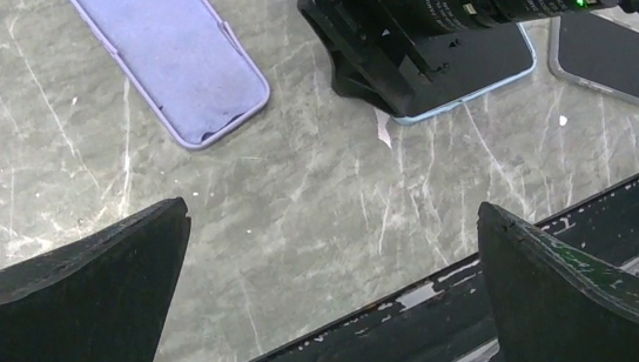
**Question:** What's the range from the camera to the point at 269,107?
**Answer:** about 37.4 cm

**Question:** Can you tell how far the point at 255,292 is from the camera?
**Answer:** about 35.5 cm

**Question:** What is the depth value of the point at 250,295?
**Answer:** about 35.4 cm

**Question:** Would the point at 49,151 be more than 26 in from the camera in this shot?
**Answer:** nope

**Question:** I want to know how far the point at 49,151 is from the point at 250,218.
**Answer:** about 13.5 cm

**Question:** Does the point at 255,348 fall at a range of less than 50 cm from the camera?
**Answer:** yep

